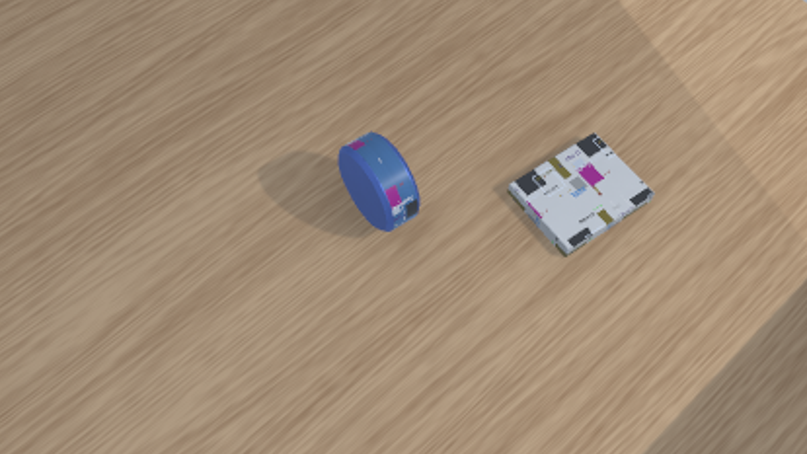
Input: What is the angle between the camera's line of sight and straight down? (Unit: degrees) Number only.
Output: 29
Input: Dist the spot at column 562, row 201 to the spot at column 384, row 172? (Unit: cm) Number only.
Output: 18
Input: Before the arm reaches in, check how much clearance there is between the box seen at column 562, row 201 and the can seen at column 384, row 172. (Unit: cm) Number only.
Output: 9
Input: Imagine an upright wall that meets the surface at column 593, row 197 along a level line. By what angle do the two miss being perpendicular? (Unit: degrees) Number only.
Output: 0
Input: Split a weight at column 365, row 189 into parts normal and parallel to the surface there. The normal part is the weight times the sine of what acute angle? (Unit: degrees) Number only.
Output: 1
